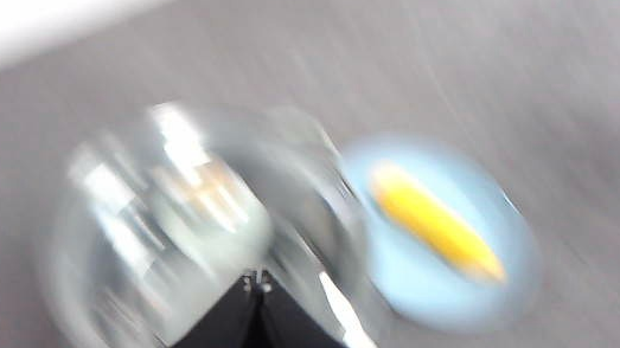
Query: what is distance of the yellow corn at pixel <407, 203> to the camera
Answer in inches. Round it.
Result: Estimated at 22 inches.
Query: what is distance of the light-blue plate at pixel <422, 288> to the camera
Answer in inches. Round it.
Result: Estimated at 21 inches.
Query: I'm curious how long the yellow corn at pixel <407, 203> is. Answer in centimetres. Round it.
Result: My estimate is 17 centimetres.
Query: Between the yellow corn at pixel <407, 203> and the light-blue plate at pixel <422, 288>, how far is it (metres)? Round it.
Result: Just about 0.09 metres.
